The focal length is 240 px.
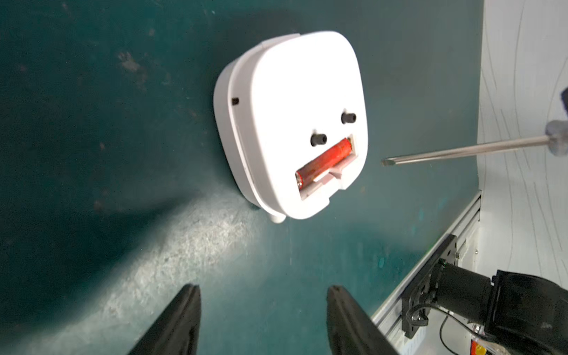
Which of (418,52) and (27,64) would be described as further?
(418,52)

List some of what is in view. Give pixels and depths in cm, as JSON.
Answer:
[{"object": "table", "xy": [76, 108], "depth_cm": 8.6}, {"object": "light alarm", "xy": [295, 89], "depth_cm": 11.5}, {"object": "battery", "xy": [326, 163], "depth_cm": 14.1}]

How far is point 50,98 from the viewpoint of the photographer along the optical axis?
0.080 meters

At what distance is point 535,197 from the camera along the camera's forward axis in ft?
1.740

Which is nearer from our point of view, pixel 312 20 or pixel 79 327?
pixel 79 327

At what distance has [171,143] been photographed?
0.367 feet

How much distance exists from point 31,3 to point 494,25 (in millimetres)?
667

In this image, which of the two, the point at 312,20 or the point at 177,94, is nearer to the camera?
the point at 177,94

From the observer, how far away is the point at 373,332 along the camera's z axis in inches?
2.94

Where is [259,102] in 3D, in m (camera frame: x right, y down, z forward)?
(-0.011, -0.031, 0.103)

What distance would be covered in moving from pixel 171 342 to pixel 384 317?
310 millimetres

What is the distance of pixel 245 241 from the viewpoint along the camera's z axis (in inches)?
5.93

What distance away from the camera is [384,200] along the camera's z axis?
0.274 m

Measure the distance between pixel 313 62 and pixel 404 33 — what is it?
0.668ft

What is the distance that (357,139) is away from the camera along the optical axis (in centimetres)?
15.7

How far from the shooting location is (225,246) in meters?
0.141

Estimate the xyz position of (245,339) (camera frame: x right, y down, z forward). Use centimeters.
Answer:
(-2.7, 10.1, 16.1)

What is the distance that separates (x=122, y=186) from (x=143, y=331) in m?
0.070
